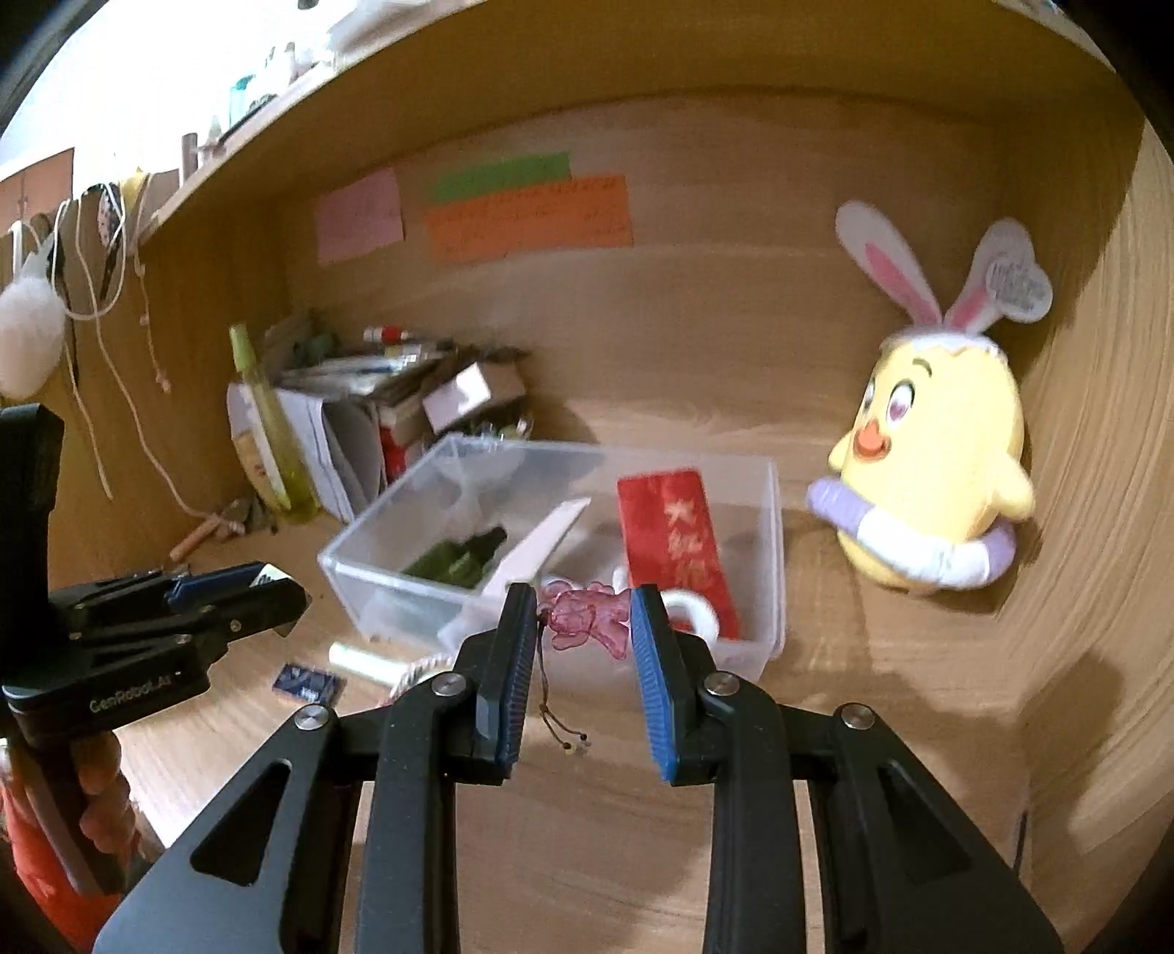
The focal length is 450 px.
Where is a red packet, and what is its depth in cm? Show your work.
Position in the image: (670, 541)
Edge pixels: (629, 571), (716, 549)
Size in pixels = √((716 − 629)² + (571 − 549)²) = 90 px
Actual size ≈ 5.4 cm
Depth = focal length × actual size / size in pixels = 450 × 5.4 / 90 = 27.0 cm
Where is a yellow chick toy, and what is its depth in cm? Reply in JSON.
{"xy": [923, 498], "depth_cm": 20.4}
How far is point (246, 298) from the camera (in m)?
0.429
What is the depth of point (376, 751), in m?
0.064
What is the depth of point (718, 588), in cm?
24.5
